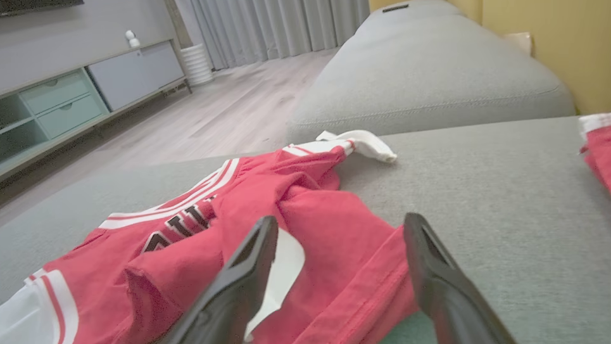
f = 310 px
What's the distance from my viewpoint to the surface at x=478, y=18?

The camera is 1383mm from the surface at x=478, y=18.

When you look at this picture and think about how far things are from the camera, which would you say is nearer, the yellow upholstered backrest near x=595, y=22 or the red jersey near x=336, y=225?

The red jersey is in front.

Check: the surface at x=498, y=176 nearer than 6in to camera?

no

